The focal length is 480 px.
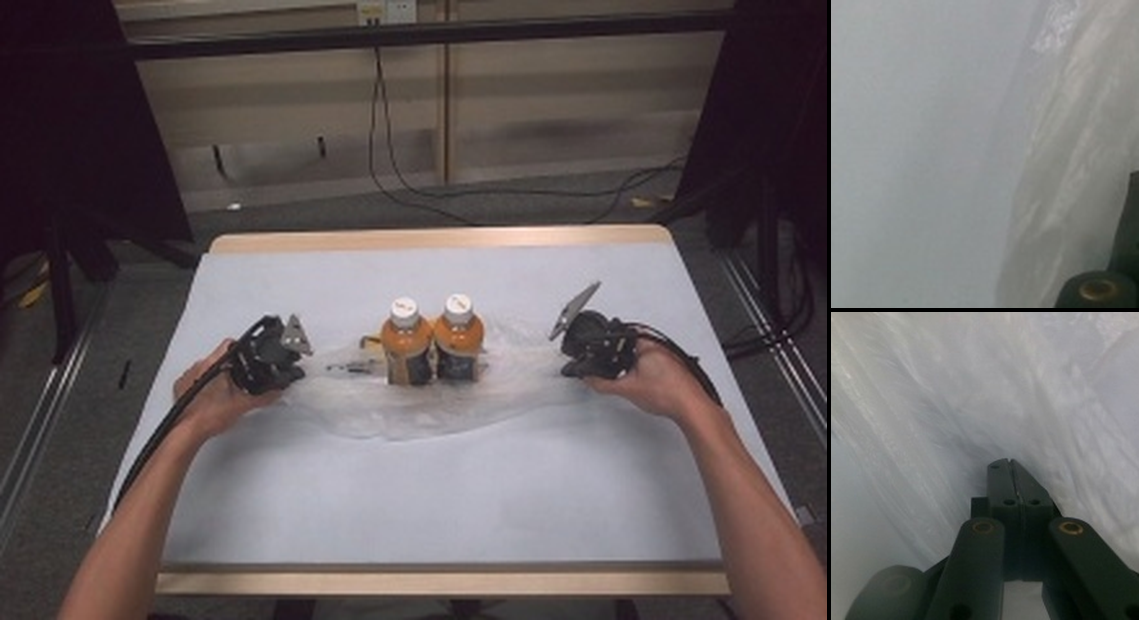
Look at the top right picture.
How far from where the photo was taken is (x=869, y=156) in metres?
0.154

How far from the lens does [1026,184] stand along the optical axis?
118mm

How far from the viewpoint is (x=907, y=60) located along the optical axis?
15.2 cm

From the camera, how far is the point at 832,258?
0.512 ft

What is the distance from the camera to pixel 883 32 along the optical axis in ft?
0.518

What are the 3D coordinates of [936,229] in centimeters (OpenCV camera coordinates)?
(-1.3, 2.1, 14.0)

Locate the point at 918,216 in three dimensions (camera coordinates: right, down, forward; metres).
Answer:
(-0.018, 0.018, 0.144)

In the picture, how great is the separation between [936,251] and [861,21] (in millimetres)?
75

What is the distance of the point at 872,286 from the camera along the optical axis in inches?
5.83

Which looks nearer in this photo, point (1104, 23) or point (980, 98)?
point (1104, 23)

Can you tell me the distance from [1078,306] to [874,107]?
10.6 centimetres

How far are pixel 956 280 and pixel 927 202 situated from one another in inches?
0.92

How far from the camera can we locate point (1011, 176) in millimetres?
124

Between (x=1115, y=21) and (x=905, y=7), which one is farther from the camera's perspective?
(x=905, y=7)

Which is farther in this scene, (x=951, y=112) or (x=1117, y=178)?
(x=951, y=112)

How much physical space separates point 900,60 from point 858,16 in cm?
2.2

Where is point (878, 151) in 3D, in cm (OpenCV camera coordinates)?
(-3.0, 0.0, 15.3)

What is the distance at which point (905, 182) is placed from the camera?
14.7 centimetres

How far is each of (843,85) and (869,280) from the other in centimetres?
6.0

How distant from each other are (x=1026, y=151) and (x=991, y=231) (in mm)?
24

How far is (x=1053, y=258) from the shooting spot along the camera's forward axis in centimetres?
11.5
